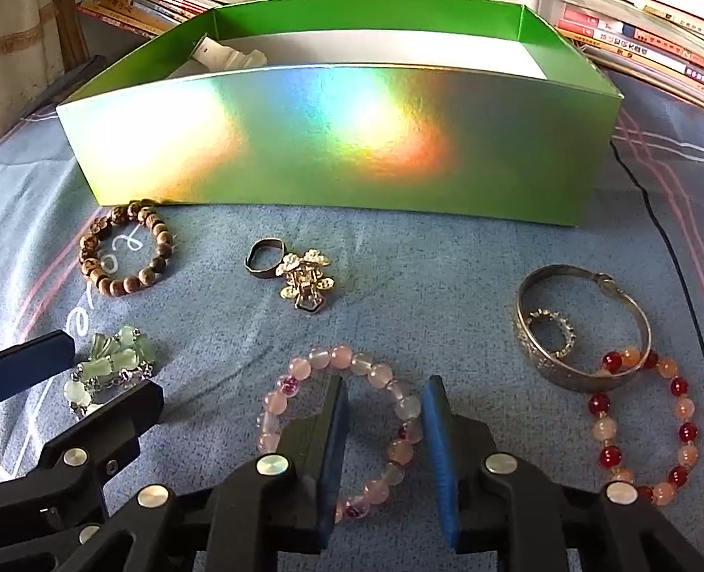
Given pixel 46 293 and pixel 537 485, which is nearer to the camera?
pixel 537 485

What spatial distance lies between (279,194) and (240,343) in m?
0.077

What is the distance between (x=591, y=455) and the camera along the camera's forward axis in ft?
0.350

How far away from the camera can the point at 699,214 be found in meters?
0.175

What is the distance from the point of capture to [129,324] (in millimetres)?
156

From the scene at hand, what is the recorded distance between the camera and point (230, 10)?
0.919ft

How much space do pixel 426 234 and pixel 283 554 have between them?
140 mm

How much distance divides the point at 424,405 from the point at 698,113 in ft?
1.283

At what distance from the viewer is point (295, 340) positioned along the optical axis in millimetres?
146

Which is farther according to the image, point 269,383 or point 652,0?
point 652,0

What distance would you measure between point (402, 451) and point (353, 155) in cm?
11.8

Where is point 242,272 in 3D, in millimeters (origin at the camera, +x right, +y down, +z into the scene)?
(-48, -6, 170)

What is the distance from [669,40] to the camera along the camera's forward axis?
23.4 centimetres

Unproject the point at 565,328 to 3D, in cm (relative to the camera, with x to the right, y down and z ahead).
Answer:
(8.1, 1.6, 13.6)

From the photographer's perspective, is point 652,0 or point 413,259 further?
point 652,0

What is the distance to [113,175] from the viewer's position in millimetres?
189

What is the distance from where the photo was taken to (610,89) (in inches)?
4.94
